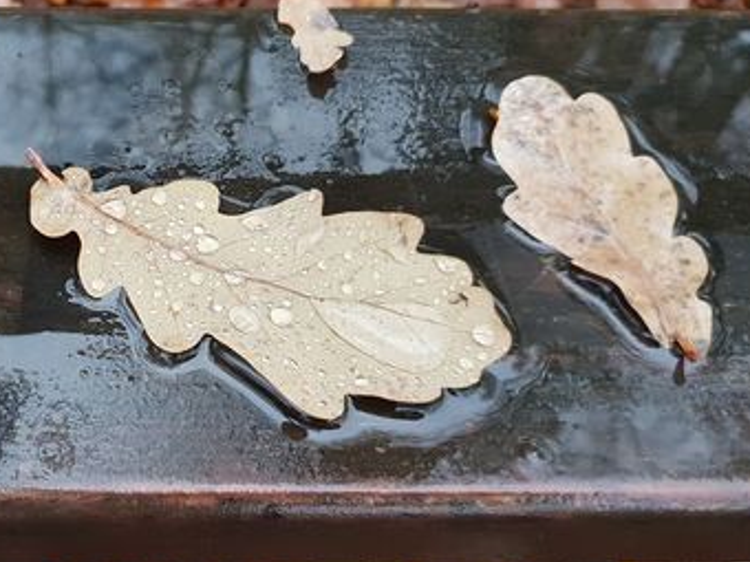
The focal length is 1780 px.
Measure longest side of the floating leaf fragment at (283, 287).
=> 0.103 metres
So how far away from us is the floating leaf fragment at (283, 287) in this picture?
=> 0.372 metres
